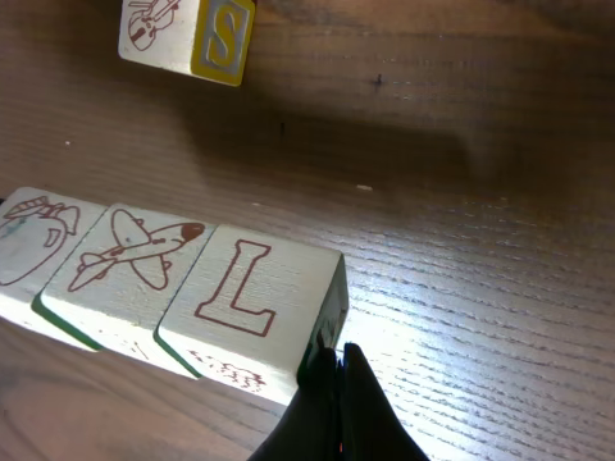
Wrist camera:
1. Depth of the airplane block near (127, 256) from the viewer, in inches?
Roughly 3.7 in.
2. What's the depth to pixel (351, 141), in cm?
Estimated at 14.3 cm.
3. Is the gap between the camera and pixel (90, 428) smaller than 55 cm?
yes
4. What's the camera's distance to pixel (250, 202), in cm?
I'd say 16.4 cm.
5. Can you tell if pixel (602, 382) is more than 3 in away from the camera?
yes
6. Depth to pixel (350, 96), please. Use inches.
I'd estimate 5.5 in.
